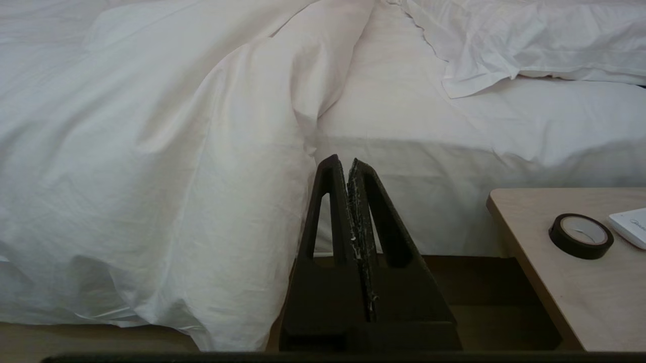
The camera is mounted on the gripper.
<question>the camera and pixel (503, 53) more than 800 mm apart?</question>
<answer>no</answer>
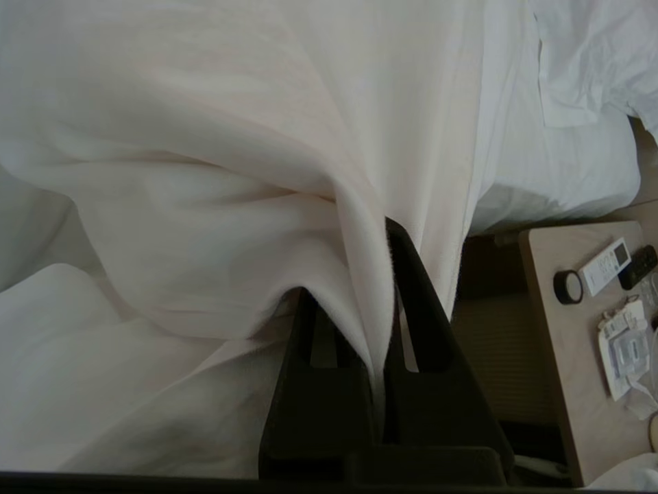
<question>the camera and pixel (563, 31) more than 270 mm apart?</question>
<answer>yes</answer>
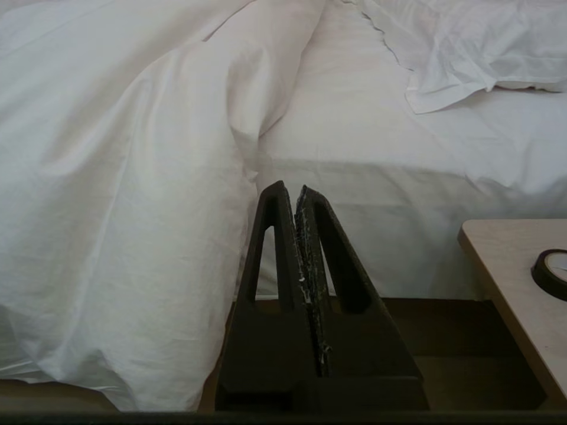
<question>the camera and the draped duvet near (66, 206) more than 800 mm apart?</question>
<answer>no</answer>
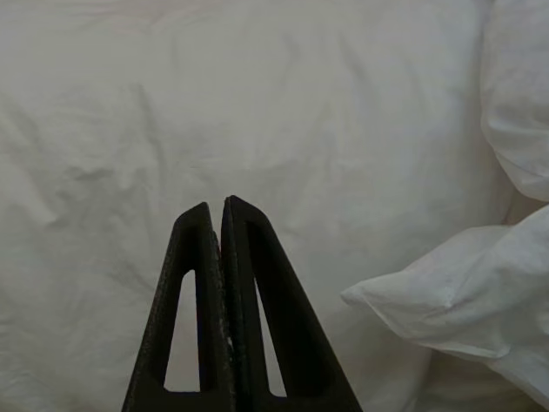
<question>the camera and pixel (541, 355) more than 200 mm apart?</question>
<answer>yes</answer>
